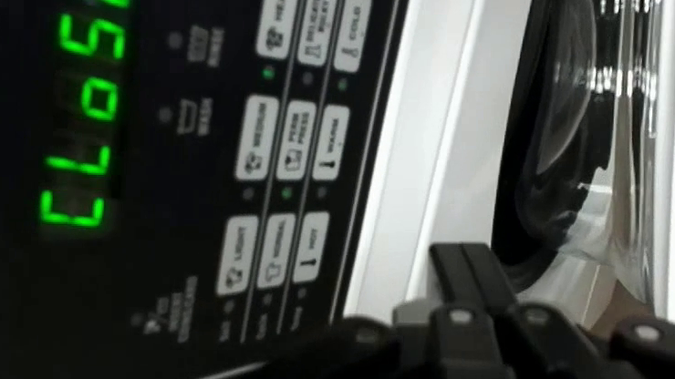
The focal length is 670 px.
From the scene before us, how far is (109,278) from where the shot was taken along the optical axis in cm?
16.3

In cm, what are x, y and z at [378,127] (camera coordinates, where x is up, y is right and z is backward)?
(2.1, 1.4, -22.6)

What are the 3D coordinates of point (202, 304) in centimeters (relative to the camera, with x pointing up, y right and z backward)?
(-3.3, -3.8, -18.8)

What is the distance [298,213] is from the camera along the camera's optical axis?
8.17 inches

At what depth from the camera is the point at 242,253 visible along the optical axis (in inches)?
7.64

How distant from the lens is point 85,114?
14.8 centimetres

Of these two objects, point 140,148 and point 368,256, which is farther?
point 368,256

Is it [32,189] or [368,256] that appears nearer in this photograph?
[32,189]

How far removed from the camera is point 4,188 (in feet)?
0.46

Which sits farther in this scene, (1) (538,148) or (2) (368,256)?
(1) (538,148)

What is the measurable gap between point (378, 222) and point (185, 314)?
84 mm

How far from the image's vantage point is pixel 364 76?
0.699 ft

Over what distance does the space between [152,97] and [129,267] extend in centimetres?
4.3

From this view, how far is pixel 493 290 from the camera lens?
0.14 m

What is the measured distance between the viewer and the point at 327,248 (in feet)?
0.73

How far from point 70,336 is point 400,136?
128 millimetres

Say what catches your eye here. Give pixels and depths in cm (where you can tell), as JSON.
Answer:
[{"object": "keys", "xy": [294, 138], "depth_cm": 19.7}, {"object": "shiny glass door", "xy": [586, 115]}, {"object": "black panel", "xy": [29, 356], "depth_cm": 15.3}]

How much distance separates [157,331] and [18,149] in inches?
2.49
